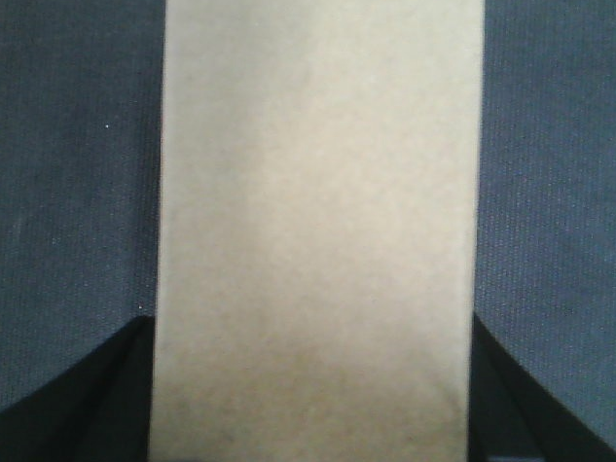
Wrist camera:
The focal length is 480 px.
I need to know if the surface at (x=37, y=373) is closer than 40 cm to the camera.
yes

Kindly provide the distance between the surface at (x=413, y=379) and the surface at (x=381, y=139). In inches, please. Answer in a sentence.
Between the surface at (x=413, y=379) and the surface at (x=381, y=139), the distance is 1.6 in.

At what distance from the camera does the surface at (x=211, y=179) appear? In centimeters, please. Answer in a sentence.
The z-distance from the camera to the surface at (x=211, y=179) is 8.4 cm.

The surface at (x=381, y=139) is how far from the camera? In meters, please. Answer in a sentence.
The surface at (x=381, y=139) sits 0.083 m from the camera.

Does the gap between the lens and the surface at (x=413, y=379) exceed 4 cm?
yes

